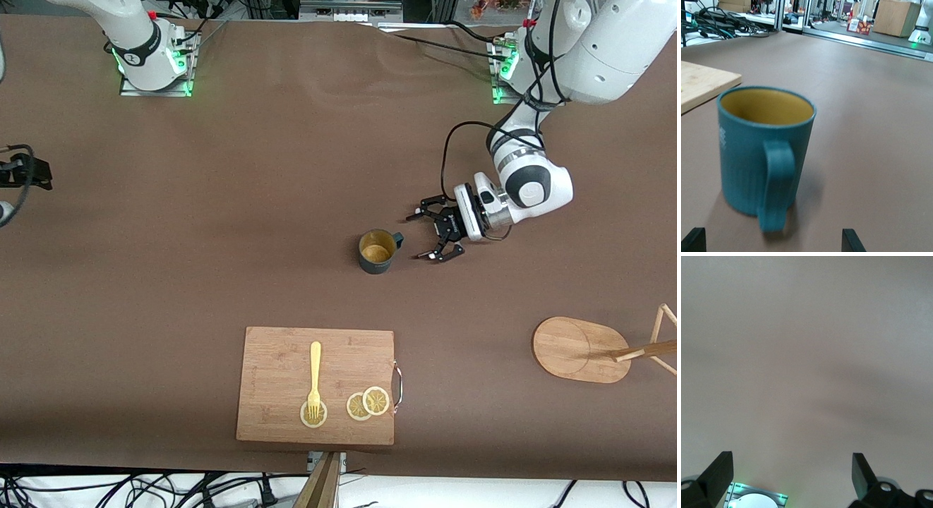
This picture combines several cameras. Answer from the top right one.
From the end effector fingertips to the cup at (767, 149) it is 6.1 cm.
